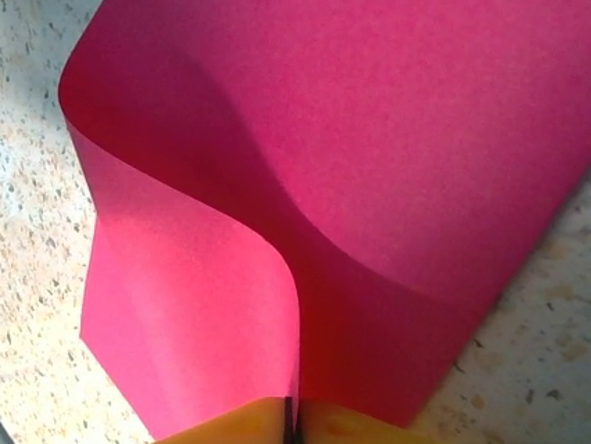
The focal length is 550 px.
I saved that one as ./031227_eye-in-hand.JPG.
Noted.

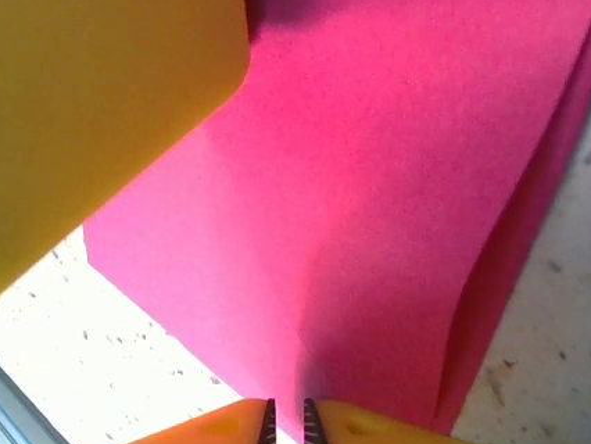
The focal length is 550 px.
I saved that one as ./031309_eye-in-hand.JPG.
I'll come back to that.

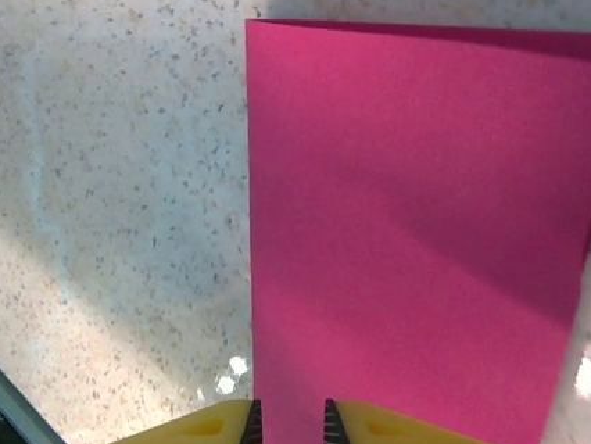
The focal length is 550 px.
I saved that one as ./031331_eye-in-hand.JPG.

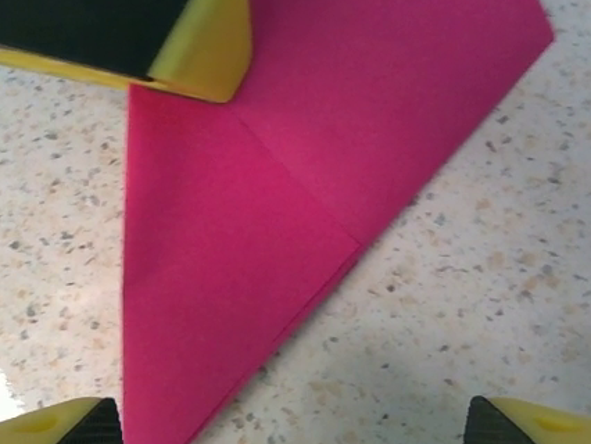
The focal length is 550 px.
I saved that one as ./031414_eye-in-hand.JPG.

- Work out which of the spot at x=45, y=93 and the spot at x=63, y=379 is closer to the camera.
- Looking at the spot at x=45, y=93 and the spot at x=63, y=379, what sits nearer the lens is the spot at x=63, y=379.
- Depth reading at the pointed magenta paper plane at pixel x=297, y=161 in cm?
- The pointed magenta paper plane at pixel x=297, y=161 lies at roughly 16.8 centimeters from the camera.
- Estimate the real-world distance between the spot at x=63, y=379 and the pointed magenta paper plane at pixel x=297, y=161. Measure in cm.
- The Euclidean distance from the spot at x=63, y=379 to the pointed magenta paper plane at pixel x=297, y=161 measures 9.7 centimeters.
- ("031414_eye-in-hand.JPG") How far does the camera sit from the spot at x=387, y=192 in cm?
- The range from the camera to the spot at x=387, y=192 is 16.6 centimeters.
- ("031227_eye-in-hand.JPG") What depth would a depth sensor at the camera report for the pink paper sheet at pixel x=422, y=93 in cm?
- The distance between the lens and the pink paper sheet at pixel x=422, y=93 is 7.4 centimeters.
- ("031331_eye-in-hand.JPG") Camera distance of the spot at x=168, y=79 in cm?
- The distance from the camera to the spot at x=168, y=79 is 18.1 centimeters.
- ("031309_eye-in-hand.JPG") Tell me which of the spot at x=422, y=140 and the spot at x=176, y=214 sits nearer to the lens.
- The nearer to the camera, of the spot at x=422, y=140 and the spot at x=176, y=214, is the spot at x=422, y=140.
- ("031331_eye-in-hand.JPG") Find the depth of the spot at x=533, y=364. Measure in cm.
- The distance from the camera to the spot at x=533, y=364 is 11.8 centimeters.
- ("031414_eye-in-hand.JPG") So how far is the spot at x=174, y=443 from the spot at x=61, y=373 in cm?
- The straight-line distance between the spot at x=174, y=443 and the spot at x=61, y=373 is 4.3 centimeters.
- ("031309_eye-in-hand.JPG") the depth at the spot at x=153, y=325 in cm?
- In camera coordinates, the spot at x=153, y=325 has a depth of 12.3 centimeters.
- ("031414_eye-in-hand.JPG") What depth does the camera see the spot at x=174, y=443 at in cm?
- The range from the camera to the spot at x=174, y=443 is 14.6 centimeters.
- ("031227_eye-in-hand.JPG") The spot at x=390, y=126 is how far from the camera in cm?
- The spot at x=390, y=126 appears at a camera distance of 7.8 centimeters.
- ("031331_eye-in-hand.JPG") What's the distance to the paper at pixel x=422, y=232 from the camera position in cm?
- By my estimate, the paper at pixel x=422, y=232 is 12.5 centimeters from the camera.
